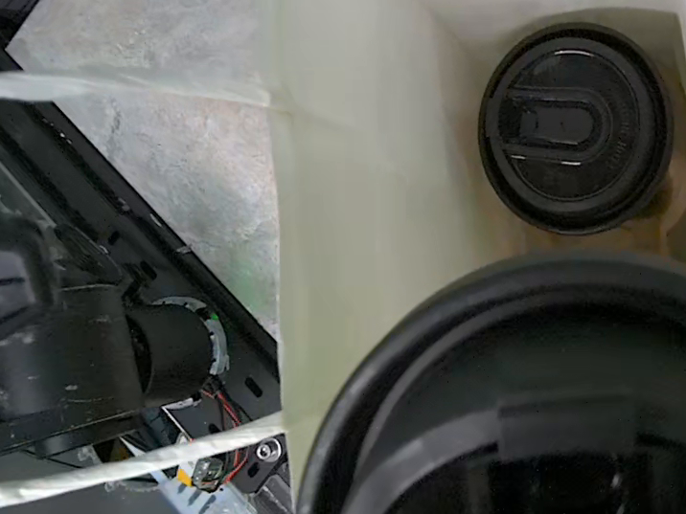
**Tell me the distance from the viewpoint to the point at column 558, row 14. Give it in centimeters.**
27.4 cm

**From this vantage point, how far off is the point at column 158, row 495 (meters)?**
0.534 m

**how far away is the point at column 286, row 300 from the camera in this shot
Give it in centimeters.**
18.1 cm

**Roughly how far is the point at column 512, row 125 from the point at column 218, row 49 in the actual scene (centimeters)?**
30.5 cm

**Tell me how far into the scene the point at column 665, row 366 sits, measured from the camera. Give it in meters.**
0.072 m

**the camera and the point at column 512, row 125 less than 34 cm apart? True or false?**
true

